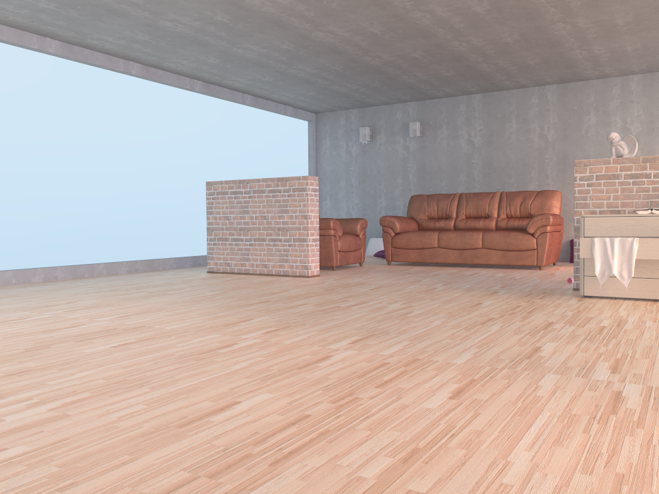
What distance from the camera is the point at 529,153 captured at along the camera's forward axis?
333 inches

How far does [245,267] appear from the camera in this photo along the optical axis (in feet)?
21.5

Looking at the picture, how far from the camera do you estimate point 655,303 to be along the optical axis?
160 inches

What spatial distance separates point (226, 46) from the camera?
6.33m

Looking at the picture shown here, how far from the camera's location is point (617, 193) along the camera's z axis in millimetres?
4616

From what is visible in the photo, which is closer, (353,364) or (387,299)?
(353,364)

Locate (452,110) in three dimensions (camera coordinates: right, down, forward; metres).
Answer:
(1.88, -2.09, 9.03)

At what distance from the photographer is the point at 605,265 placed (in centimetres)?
406

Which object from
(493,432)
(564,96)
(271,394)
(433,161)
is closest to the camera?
(493,432)

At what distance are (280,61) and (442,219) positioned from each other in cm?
301

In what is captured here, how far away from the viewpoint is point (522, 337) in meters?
2.90

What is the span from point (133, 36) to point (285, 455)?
218 inches

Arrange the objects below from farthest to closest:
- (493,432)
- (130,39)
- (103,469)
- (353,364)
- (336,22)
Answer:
(130,39)
(336,22)
(353,364)
(493,432)
(103,469)

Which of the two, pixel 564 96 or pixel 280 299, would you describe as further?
pixel 564 96

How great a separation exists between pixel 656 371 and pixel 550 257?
4972 millimetres

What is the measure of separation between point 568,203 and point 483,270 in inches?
88.1

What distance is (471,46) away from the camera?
6.41 m

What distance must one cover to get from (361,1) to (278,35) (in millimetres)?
1202

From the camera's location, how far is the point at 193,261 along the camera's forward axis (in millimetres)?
7801

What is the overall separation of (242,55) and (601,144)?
4.91 meters

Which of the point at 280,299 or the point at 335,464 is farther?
the point at 280,299

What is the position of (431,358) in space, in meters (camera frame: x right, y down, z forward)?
(0.43, 0.47, 2.48)

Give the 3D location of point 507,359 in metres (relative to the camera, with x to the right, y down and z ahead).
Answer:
(0.73, 0.47, 2.45)
